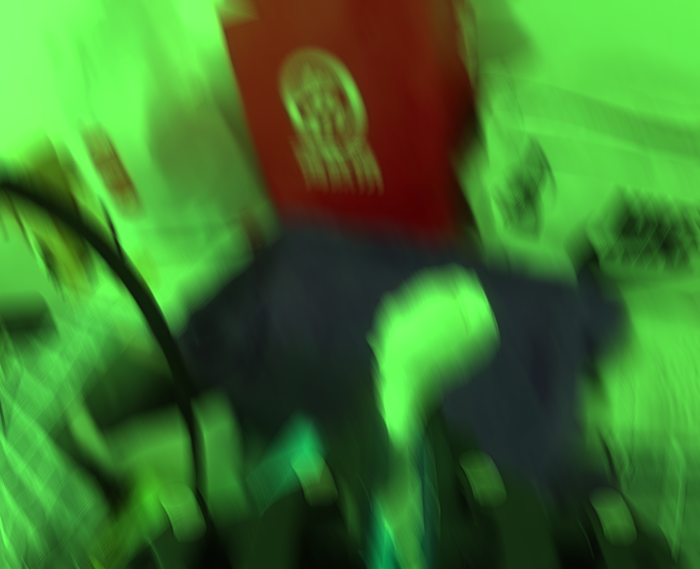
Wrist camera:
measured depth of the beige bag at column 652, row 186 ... 263 millimeters
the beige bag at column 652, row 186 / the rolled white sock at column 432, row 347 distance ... 289 millimeters
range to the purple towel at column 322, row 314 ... 383 millimeters
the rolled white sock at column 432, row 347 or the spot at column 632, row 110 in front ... The rolled white sock at column 432, row 347
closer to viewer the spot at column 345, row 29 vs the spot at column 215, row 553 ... The spot at column 215, row 553
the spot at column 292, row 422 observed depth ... 271 millimeters
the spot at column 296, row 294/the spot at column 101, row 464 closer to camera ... The spot at column 101, row 464
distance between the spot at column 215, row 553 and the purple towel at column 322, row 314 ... 320 millimeters
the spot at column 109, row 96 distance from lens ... 383 millimeters
